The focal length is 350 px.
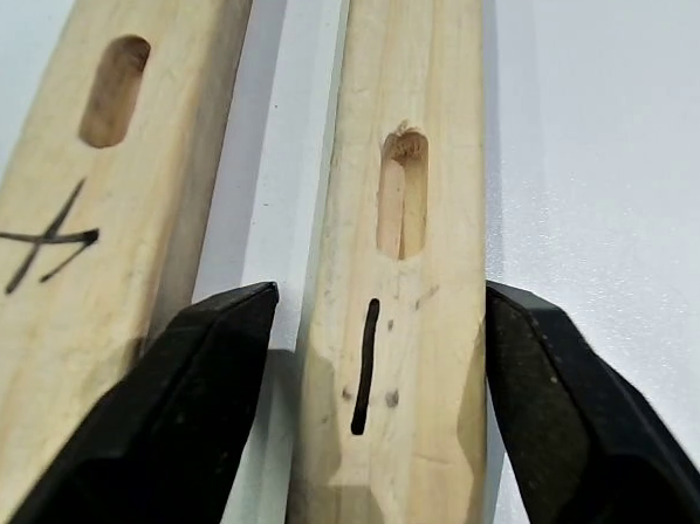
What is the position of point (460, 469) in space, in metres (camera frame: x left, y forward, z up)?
(-0.021, 0.067, -0.040)

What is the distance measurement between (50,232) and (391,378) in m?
0.081

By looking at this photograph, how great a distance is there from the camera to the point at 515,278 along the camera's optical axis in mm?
101

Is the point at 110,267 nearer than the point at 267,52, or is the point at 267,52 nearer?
the point at 110,267

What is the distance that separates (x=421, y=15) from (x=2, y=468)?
14.4 centimetres

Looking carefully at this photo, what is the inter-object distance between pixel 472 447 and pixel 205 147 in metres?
0.101

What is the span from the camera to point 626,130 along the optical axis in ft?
0.361

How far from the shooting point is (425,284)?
79mm

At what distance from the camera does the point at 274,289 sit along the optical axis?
0.094m

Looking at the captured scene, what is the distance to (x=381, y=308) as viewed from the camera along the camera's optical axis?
3.08 inches

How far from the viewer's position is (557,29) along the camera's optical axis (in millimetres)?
119

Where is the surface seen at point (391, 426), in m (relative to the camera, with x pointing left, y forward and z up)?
(-0.008, 0.071, -0.033)

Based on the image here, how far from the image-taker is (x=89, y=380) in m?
0.071

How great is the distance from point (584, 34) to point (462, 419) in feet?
0.430

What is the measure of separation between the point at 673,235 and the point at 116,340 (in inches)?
5.77

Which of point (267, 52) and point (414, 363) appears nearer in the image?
point (414, 363)

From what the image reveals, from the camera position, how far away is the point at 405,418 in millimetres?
71

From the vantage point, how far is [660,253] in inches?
3.94

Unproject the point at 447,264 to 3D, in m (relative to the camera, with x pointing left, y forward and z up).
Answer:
(-0.022, 0.080, -0.001)

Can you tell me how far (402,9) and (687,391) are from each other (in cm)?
13.0

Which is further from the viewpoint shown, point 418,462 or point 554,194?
point 554,194
